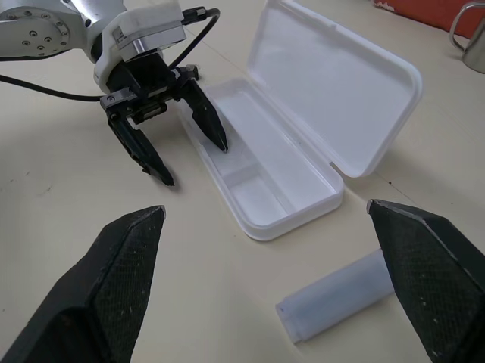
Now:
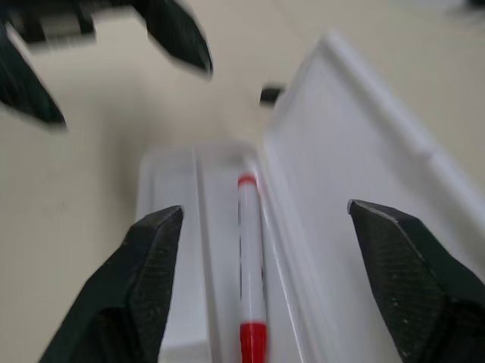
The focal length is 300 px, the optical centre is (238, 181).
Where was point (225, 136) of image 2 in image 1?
hidden
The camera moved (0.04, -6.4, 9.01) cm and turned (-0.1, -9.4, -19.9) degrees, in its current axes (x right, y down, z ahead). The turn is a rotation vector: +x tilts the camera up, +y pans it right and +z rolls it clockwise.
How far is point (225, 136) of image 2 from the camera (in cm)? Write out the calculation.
In image 1: hidden, so can't triangulate
Depth by eye ≈ 25.8 cm
